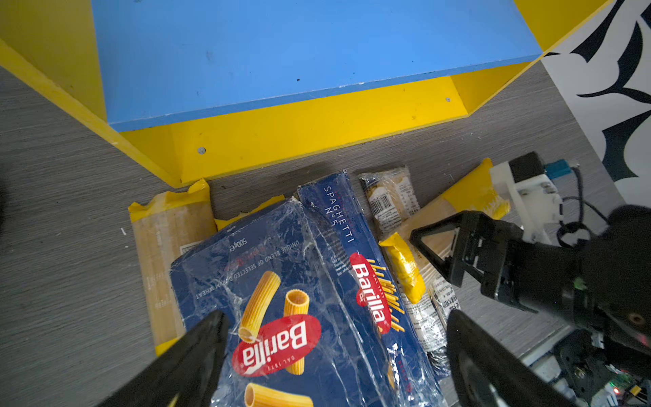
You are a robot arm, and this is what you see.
distance between the long spaghetti pack seen at x=352, y=247 and the point at x=427, y=96 (cm): 31.1
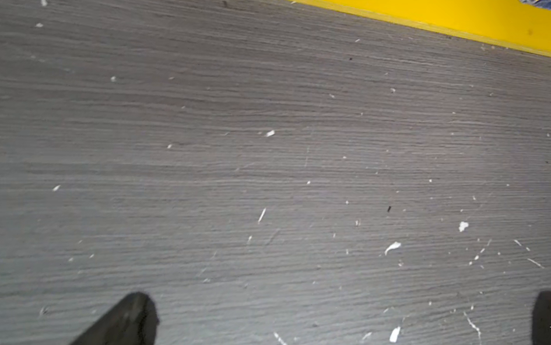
distance between the point at x=508, y=290 and the point at x=486, y=237 (cm): 4.8
